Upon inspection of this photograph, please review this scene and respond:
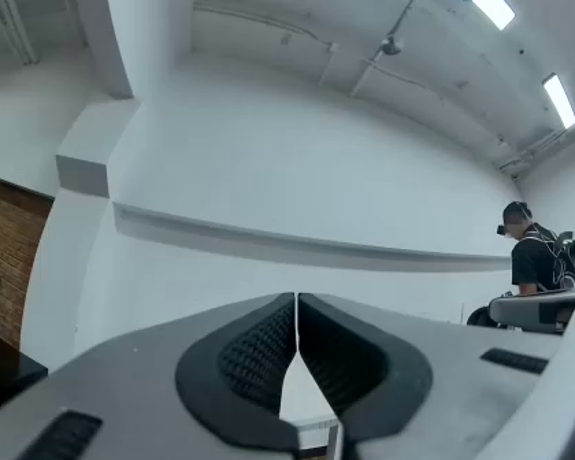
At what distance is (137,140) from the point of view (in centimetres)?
112.1

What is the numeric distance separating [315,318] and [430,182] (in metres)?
2.353

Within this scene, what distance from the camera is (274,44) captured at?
57.53 inches

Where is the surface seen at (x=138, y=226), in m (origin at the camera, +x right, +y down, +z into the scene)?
(-0.950, 0.008, 1.182)

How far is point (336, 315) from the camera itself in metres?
0.090

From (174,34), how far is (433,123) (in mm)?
3087

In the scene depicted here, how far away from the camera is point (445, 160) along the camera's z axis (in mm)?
2091

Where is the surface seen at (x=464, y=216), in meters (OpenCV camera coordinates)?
(1.973, -0.070, 1.885)

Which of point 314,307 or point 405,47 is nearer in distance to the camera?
point 314,307

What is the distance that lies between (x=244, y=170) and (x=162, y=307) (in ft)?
3.254

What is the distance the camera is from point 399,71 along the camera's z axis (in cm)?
155.5

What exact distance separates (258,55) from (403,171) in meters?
1.850

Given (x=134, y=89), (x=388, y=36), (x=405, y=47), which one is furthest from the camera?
(x=405, y=47)

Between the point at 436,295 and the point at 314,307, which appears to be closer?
the point at 314,307

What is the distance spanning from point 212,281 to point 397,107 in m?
2.612

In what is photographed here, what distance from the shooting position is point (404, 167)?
1.792 metres

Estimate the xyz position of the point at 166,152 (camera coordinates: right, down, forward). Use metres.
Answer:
(-0.810, -0.486, 1.195)

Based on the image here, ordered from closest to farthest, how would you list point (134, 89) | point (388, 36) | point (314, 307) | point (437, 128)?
point (314, 307) → point (134, 89) → point (388, 36) → point (437, 128)

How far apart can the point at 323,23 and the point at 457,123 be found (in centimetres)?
216.9

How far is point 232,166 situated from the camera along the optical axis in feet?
4.265

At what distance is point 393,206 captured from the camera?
160.0 centimetres

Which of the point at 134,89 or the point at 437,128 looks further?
the point at 437,128

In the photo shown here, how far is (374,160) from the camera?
66.52 inches
